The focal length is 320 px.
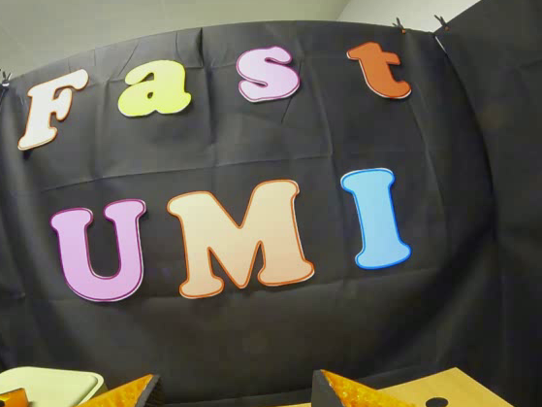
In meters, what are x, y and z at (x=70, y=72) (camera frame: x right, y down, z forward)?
(-0.658, -0.563, 0.873)

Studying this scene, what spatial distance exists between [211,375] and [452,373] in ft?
2.329

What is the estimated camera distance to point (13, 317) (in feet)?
2.186

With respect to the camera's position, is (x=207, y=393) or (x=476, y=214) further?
(x=476, y=214)

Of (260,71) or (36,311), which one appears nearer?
(36,311)

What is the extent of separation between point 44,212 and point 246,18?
3.352ft

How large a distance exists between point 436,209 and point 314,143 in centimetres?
42.8

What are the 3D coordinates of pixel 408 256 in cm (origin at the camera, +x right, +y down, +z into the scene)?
(40.1, 15.5, 85.4)

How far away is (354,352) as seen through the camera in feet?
2.617

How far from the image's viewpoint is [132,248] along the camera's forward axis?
0.756 metres

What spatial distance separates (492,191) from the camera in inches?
36.47

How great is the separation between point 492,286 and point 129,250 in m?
1.161

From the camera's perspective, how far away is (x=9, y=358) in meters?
0.631

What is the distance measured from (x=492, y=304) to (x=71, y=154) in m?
1.457

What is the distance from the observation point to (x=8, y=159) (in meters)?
0.752

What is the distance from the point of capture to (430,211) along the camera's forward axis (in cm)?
88.5

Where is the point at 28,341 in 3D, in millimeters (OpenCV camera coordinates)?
(-720, 435, 661)

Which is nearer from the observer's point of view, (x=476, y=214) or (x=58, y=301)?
(x=58, y=301)

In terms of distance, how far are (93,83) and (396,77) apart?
38.97 inches

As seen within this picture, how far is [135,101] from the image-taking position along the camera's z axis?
858 mm

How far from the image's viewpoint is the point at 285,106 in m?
0.904
